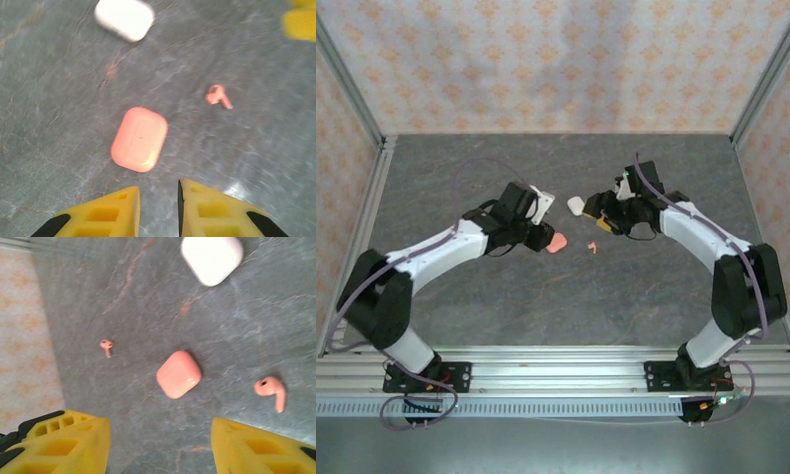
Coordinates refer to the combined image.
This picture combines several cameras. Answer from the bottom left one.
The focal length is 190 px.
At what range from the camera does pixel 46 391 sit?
67.9 centimetres

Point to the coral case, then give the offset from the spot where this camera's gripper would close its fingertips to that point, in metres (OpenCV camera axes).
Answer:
(178,374), offset (0.022, -0.012, 0.130)

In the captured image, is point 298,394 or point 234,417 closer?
point 298,394

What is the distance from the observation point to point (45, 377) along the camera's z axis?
26.77 inches

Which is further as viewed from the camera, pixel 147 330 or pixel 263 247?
pixel 147 330

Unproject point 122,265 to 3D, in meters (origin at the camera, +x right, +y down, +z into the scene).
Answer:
(-0.056, -0.132, 0.288)

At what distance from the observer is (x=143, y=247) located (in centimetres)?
25.0

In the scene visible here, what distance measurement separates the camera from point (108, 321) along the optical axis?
1.132ft

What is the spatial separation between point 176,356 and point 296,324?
0.118 metres

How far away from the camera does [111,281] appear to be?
31.5 centimetres

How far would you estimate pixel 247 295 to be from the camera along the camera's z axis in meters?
0.172

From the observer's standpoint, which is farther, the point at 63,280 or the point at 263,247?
the point at 63,280

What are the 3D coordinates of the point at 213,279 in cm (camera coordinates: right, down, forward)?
(4.9, -6.8, 17.6)

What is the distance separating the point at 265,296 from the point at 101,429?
161mm

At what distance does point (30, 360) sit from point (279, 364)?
0.728m

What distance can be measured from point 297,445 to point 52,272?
593 mm

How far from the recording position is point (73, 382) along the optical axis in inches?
21.12

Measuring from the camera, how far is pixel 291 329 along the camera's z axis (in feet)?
0.501
